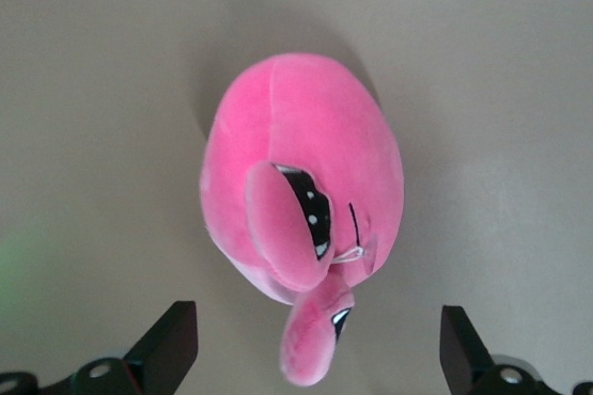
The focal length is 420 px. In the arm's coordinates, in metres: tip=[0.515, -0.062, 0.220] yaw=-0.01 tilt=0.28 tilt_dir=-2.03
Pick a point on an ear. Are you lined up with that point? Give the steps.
Ear: pixel (322, 309)
Where the gripper would land: (337, 261)
Gap right in the picture: about -0.007 m
Gap up in the picture: about -0.020 m
Picture right, in the arm's axes = (cos(yaw), sin(yaw)) = (cos(-0.01), sin(-0.01)) = (1.000, -0.010)
Picture up, in the arm's axes = (-sin(yaw), cos(yaw)) = (0.010, 1.000)
Move = gap right * picture right + gap up * picture up = -0.007 * (1.000, -0.010) + (-0.020) * (0.010, 1.000) = (-0.007, -0.020) m
Goal = tip + move = (0.515, -0.062) + (-0.007, -0.020) = (0.508, -0.082) m
Distance to move = sqrt((-0.007)^2 + (-0.020)^2) = 0.021 m
Lined up (within 0.02 m)? 0.021 >= 0.02, so no
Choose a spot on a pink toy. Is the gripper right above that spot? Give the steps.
Pink toy: pixel (302, 179)
Where the gripper would land: (337, 261)
Gap right in the picture: about -0.013 m
Gap up in the picture: about 0.048 m
Picture right, in the arm's axes = (cos(yaw), sin(yaw)) = (cos(-0.01), sin(-0.01)) = (1.000, -0.010)
Picture up, in the arm's axes = (-sin(yaw), cos(yaw)) = (0.010, 1.000)
Move = gap right * picture right + gap up * picture up = -0.013 * (1.000, -0.010) + 0.048 * (0.010, 1.000) = (-0.013, 0.048) m
Goal = tip + move = (0.515, -0.062) + (-0.013, 0.048) = (0.502, -0.014) m
Distance to move = sqrt((-0.013)^2 + 0.048^2) = 0.050 m
Lined up (within 0.02 m)? 0.050 >= 0.02, so no
